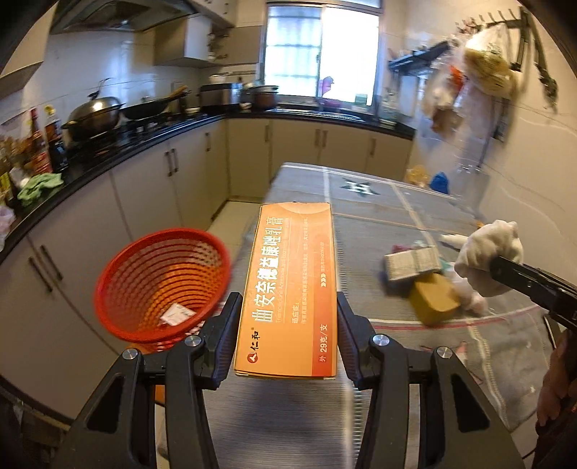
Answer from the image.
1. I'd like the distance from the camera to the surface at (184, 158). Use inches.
Estimated at 42.0 inches.
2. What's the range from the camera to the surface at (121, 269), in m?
I'd say 0.280 meters.
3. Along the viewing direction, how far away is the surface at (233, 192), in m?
About 1.846 meters from the camera.
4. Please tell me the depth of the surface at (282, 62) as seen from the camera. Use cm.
Its depth is about 166.4 centimeters.
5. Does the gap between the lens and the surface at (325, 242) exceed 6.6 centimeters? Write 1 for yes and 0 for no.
1
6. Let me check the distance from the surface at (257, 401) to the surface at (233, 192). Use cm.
Straight line: 183.3 centimeters.
